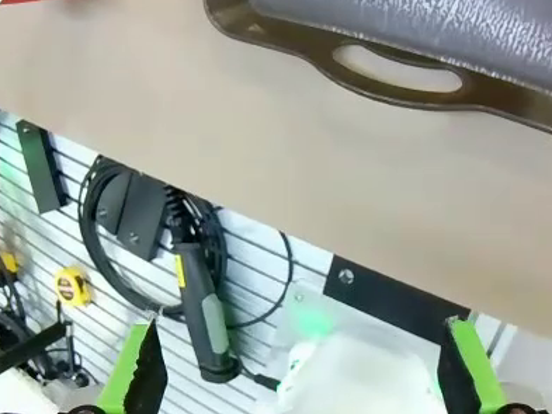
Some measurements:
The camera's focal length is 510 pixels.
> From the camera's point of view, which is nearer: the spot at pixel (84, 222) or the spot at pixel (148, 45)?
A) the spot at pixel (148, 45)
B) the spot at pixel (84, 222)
A)
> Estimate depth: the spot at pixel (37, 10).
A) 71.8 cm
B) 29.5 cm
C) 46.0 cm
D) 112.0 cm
C)
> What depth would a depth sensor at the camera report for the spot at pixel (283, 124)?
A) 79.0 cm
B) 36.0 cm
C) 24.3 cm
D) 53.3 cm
B)
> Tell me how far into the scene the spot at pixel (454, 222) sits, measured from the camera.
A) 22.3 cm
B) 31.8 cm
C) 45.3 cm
B)
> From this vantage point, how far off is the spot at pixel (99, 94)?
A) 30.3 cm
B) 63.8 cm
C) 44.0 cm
C)
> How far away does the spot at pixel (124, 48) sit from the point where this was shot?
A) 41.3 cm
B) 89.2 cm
A)
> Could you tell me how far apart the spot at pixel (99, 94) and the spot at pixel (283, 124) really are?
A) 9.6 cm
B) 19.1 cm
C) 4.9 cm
B)
